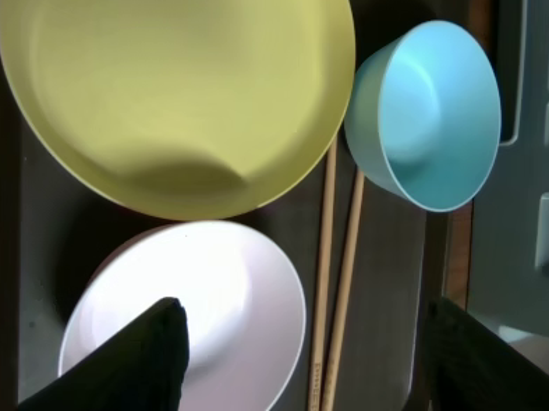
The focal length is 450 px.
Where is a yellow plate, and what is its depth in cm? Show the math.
Pixel: (174, 18)
Edges: (4, 64), (353, 64)
Size in the image = 353 − 4 = 349 px
Real size ≈ 18.1 cm
Distance from the camera = focal length × real size ÷ size in the image = 450 × 18.1 ÷ 349 = 23.3 cm
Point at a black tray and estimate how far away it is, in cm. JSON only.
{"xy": [53, 229], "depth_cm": 22.0}
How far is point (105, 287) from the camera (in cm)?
22.2
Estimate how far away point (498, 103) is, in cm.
31.3
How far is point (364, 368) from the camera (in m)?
0.336
